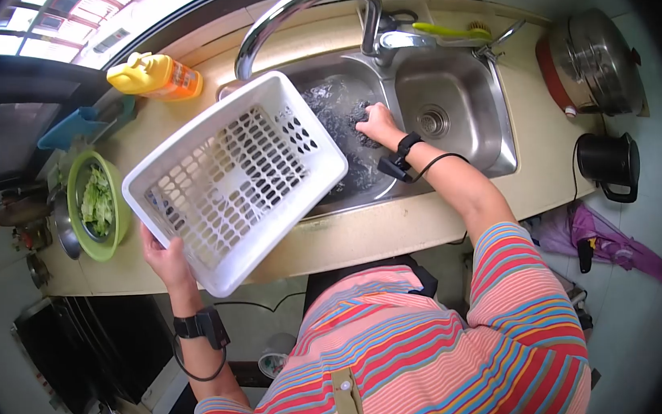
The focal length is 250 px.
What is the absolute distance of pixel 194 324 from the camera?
0.306 m

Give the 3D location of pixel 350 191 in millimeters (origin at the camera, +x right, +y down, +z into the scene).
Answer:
(51, -43, 663)

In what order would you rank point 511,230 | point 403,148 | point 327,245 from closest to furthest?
point 511,230, point 403,148, point 327,245

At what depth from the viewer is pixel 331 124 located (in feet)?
2.062

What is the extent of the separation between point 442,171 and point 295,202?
34.9cm

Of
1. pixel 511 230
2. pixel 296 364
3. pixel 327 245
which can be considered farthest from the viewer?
pixel 327 245

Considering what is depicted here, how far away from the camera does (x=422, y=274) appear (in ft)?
1.529

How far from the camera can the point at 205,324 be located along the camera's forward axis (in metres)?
0.301

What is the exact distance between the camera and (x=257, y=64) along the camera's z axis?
485 mm

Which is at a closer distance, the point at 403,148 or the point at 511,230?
the point at 511,230

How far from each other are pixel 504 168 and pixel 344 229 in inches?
18.05

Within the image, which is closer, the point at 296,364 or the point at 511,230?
the point at 511,230

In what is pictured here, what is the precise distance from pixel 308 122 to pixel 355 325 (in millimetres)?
392

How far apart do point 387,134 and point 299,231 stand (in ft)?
0.936

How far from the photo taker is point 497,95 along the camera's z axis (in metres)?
0.497

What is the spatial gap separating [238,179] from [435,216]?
0.458 meters

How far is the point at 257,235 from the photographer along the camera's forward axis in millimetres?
521

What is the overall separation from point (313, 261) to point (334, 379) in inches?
14.11

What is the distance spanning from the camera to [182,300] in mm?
301

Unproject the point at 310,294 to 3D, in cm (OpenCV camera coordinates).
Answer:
(-5.7, 24.9, 67.5)

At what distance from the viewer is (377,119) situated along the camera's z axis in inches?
19.12

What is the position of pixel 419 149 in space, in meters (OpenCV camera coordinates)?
(0.159, -0.104, 0.415)
